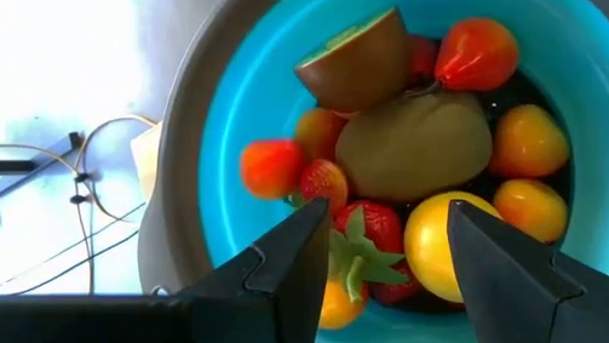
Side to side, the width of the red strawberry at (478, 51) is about 3.1 centimeters.
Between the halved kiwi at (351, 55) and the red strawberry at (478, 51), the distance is 4.9 centimeters.
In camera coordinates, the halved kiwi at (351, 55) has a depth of 14.7 centimeters.
